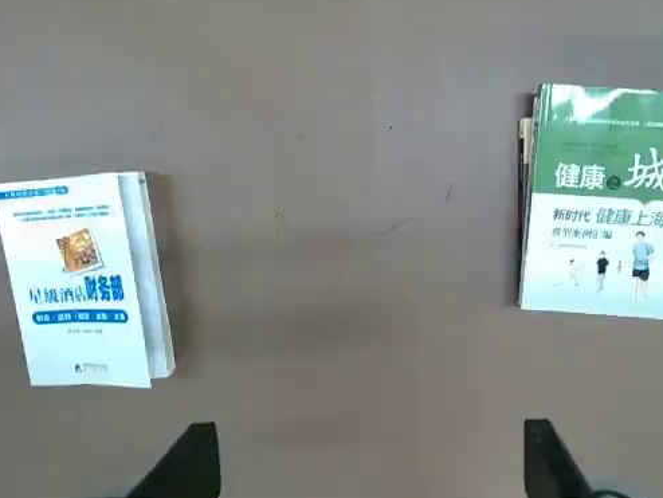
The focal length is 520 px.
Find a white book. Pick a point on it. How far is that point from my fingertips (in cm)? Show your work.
Where the fingertips would meet: pixel (375, 423), depth ≈ 15.6 cm
White book: pixel (81, 278), depth ≈ 57.4 cm
Forward = object depth − fingertip depth = 57.4 − 15.6 = 41.8 cm
Right of the fingertips ≈ -35.1 cm
Down from the fingertips ≈ -1.3 cm
Straight-line distance = √(forward² + right² + down²) = √(41.8² + (-35.1)² + (-1.3)²) = 54.6 cm
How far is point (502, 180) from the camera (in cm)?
58.5
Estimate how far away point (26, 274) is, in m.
0.582
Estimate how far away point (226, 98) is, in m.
0.580
